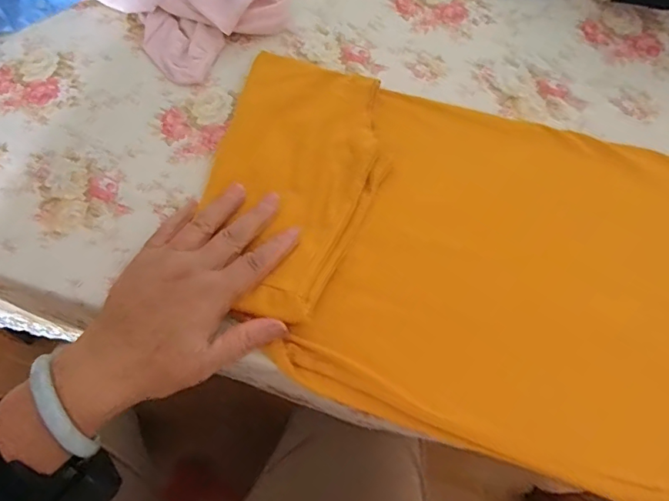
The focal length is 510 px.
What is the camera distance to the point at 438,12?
527 millimetres

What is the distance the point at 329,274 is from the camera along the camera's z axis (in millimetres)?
394

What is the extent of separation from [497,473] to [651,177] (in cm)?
83.7

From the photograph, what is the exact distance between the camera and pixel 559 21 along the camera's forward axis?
0.534 meters

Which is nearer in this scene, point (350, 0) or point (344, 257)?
point (344, 257)

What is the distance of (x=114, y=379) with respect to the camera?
1.082ft

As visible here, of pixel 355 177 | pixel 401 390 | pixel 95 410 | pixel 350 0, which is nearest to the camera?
pixel 95 410

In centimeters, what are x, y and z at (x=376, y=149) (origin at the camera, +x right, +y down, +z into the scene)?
(3.2, -8.7, 43.5)

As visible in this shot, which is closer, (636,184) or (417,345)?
(417,345)

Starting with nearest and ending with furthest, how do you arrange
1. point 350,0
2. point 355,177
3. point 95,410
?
point 95,410, point 355,177, point 350,0

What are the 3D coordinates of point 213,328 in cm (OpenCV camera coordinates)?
(-8.6, 5.3, 35.3)

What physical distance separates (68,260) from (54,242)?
2.0 centimetres

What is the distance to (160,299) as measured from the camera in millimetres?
342

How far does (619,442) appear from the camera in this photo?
15.22 inches

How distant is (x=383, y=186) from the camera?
42.4 centimetres

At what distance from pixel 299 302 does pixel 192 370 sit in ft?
0.287

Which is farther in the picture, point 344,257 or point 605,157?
point 605,157

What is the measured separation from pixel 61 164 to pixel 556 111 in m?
0.449

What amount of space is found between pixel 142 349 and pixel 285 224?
14.0 cm

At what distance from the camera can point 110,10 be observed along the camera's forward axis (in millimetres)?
485

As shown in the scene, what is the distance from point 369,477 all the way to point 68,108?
0.477 metres

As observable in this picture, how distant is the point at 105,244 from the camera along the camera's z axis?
0.398 meters

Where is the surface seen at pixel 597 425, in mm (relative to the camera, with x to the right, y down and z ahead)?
(169, 113, 388)
